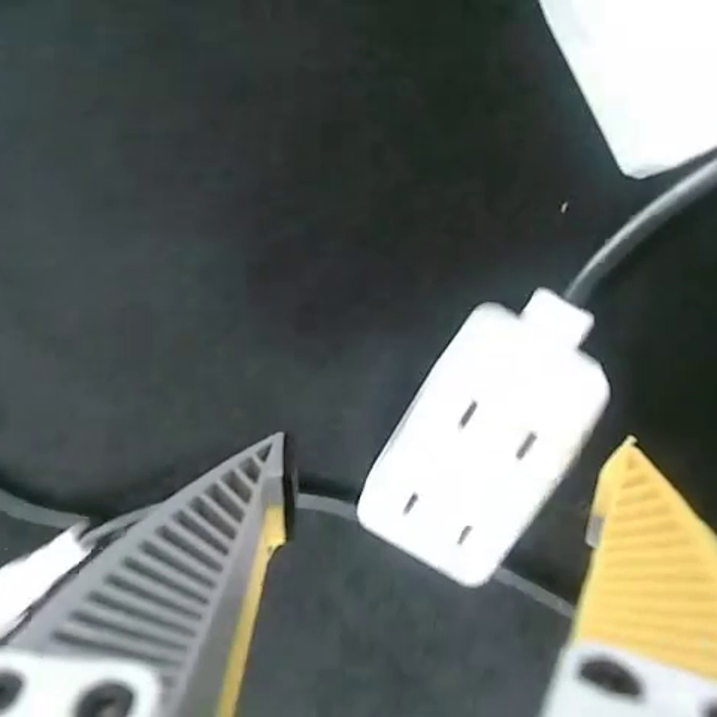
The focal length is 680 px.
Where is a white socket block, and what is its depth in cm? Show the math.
Position in the image: (486, 442)
Edge pixels: (415, 557), (571, 304)
Size in the image = sqrt((571 - 415)**2 + (557 - 304)**2) = 297 px
Physical size ~ 5.7 cm
Distance from the camera = focal length * physical size / size in the image = 680 * 5.7 / 297 = 13.1 cm
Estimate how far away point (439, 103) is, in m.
0.136
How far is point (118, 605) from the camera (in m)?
0.087
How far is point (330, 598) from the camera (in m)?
0.161
